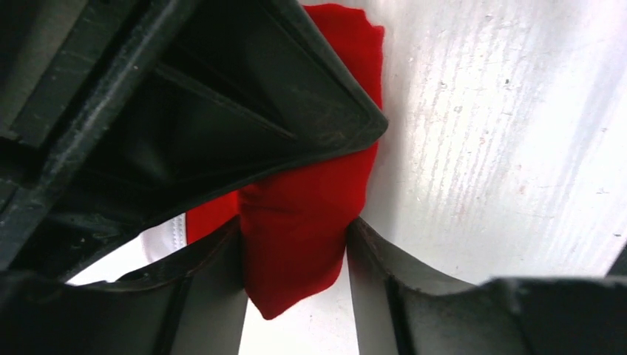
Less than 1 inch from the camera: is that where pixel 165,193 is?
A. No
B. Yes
A. No
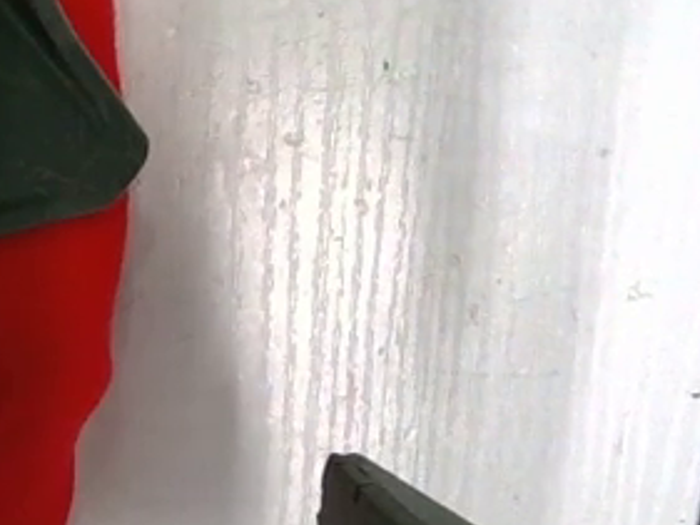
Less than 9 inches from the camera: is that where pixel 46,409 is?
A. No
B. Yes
B. Yes
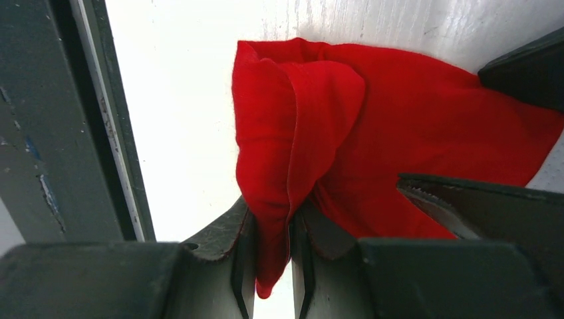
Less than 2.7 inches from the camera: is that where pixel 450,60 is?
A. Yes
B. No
B. No
